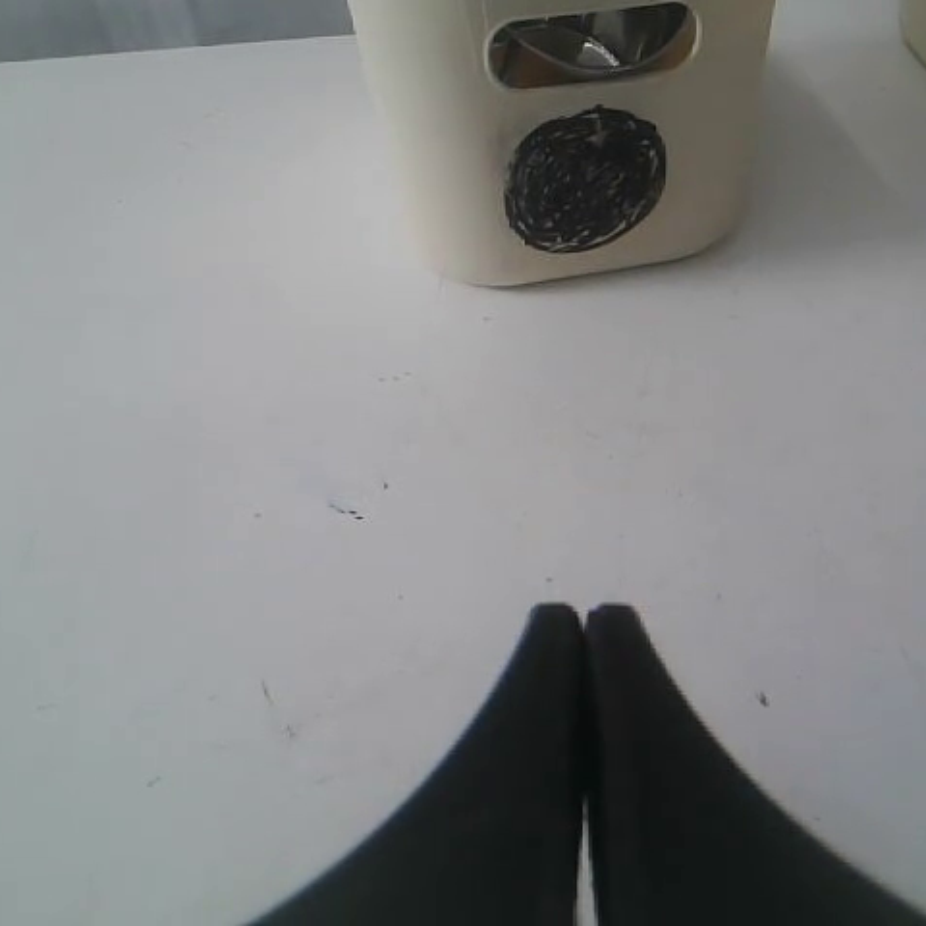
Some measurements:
From the viewpoint of this photo, the circle near (585, 180) is 378 mm away.
The width across the circle near (585, 180) works out to 67 mm.
